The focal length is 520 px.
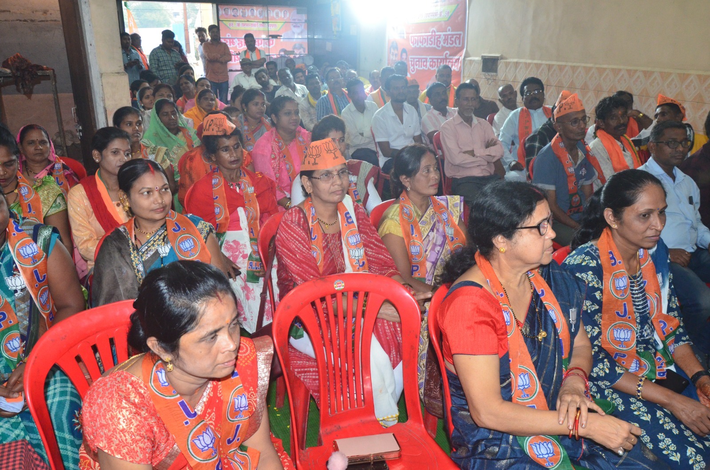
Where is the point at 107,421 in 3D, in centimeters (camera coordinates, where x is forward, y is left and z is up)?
(123, 59, -44)

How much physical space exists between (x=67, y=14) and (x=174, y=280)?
5.12m

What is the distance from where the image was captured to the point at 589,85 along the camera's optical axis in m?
6.70

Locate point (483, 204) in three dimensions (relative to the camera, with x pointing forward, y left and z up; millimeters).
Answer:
(1770, -440, 104)

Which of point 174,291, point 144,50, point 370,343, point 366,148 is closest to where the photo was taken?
point 174,291

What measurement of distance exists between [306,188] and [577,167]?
87.3 inches

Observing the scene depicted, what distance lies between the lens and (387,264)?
2816 mm

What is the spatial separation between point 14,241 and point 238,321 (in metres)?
1.19

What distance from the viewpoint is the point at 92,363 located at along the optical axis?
1.73 m

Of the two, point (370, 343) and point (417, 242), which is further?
point (417, 242)

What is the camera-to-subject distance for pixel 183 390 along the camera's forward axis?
1.39m

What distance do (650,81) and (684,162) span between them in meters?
2.69

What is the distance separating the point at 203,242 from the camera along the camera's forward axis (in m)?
2.60

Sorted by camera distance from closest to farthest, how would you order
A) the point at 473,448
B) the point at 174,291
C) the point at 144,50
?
the point at 174,291 → the point at 473,448 → the point at 144,50

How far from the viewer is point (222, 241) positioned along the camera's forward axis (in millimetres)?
3600

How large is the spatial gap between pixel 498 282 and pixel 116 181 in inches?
99.9

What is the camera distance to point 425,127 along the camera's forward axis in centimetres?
617

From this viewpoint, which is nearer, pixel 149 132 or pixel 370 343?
pixel 370 343

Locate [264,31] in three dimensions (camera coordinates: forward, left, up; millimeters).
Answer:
(13250, 2307, 5204)

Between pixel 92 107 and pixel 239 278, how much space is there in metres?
3.01

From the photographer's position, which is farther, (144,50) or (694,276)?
(144,50)

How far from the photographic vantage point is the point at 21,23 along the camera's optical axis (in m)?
6.30

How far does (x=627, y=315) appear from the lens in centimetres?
219
